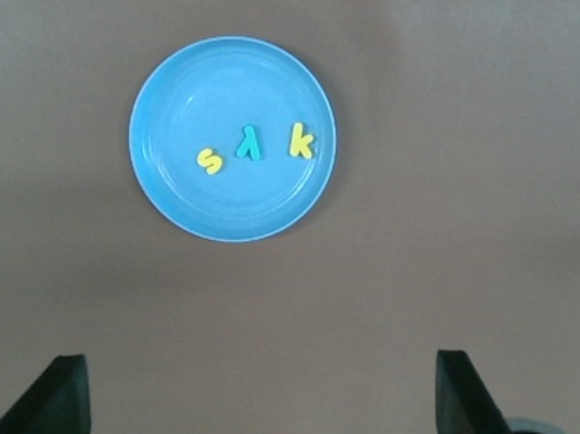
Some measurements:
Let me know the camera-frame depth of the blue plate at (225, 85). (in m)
Around 0.573 meters.
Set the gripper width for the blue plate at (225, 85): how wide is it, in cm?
Around 19.8 centimeters.
